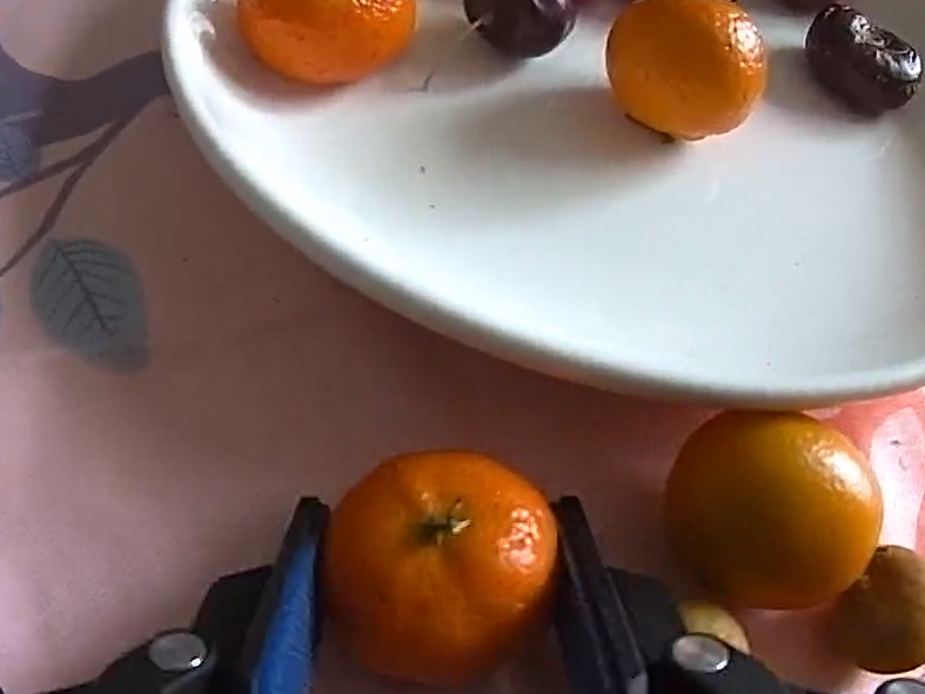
Query: If this photo were mirrored by mistake, on which side of the mandarin located at (441, 564) would the longan located at (890, 608) appear, right or left?
Result: left
Query: Suppose a light puff of air blows the longan located at (890, 608) slightly toward the camera's left. Do the longan located at (890, 608) and the mandarin located at (441, 564) end up closer together or further apart?
Result: closer together
Query: Hit the white plate located at (670, 292) sideways toward the farthest side edge of the frame. Which way is that, left or right?
Result: left
